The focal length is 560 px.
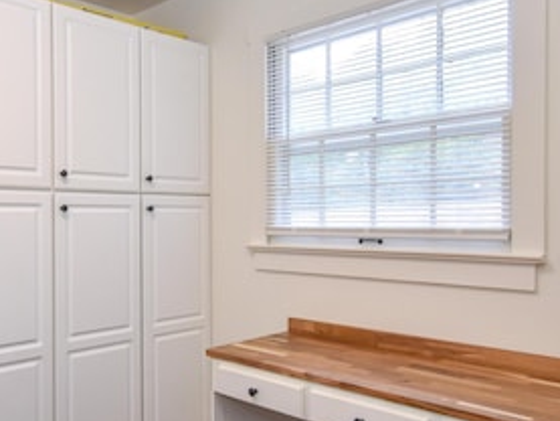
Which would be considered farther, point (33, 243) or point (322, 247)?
point (322, 247)

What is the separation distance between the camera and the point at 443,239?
7.58 feet

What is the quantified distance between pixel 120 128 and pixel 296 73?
85cm

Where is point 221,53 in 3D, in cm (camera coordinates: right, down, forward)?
(-33, -81, 295)

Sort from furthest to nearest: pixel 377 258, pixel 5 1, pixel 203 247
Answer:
1. pixel 203 247
2. pixel 377 258
3. pixel 5 1

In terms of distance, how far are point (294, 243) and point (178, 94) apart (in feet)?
3.06

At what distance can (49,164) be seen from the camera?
2.19 m

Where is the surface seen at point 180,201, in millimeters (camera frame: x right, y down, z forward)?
(-514, -47, 2800)

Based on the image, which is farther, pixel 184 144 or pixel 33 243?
pixel 184 144

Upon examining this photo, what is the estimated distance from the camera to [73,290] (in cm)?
229

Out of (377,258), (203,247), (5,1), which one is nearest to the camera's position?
(5,1)

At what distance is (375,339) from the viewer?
7.91 feet

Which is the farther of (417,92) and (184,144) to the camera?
(184,144)

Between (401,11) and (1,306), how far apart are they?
1960mm

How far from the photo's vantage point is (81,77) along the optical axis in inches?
91.3

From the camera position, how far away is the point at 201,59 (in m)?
2.92

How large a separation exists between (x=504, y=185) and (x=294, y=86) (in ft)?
3.26

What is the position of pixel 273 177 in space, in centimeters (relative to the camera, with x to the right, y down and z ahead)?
(-5, -16, 275)

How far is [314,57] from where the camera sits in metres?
2.65

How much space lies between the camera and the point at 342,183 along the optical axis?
2541 millimetres

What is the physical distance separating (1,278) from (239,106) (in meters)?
1.46

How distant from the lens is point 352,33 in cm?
253

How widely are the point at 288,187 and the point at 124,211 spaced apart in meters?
0.77
